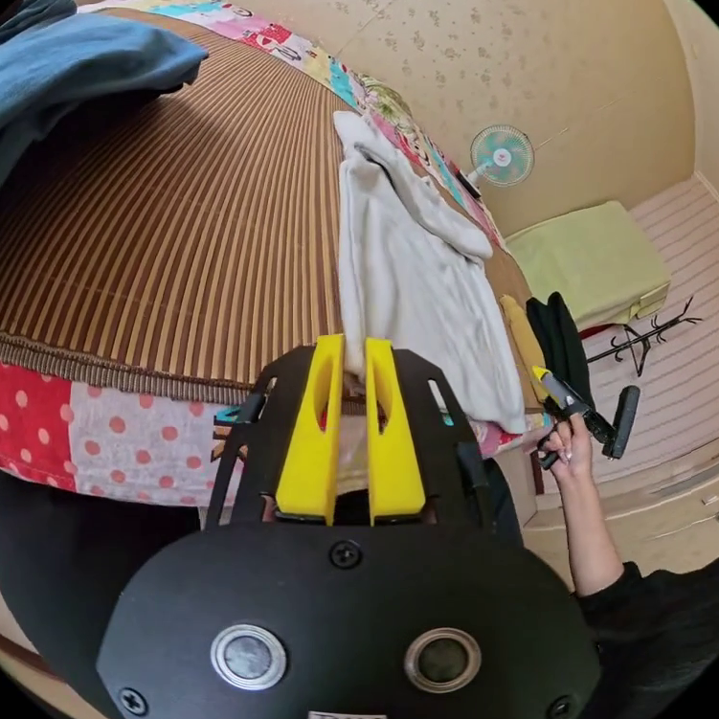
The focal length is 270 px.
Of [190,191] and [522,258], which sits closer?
[190,191]

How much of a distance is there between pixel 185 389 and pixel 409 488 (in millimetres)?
139

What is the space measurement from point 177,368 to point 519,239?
273.4 centimetres

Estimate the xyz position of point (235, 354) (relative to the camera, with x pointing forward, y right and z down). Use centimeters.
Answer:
(16.9, -8.2, -0.3)

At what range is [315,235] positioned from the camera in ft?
0.896

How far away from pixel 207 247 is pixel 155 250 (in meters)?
0.041

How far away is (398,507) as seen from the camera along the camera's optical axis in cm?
6.3

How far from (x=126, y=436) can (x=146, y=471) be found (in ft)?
0.085

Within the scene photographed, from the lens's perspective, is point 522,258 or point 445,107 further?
point 522,258

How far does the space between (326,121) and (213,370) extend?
586mm

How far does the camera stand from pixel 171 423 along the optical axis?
135 millimetres

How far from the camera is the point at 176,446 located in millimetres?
137

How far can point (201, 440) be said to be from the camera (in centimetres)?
14.7

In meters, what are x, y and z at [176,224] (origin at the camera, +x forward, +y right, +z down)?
(0.163, -0.142, -0.102)

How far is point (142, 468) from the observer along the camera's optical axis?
0.405 feet

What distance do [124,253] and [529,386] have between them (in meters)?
0.906

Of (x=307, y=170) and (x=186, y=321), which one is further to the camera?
(x=307, y=170)

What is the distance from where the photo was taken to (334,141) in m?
0.415

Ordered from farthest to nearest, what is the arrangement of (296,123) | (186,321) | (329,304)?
(296,123), (329,304), (186,321)

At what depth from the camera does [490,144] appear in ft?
3.746

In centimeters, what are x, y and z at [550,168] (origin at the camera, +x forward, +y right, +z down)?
(141.4, 147.0, -142.9)

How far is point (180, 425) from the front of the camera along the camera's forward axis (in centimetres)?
13.8

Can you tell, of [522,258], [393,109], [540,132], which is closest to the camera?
[393,109]
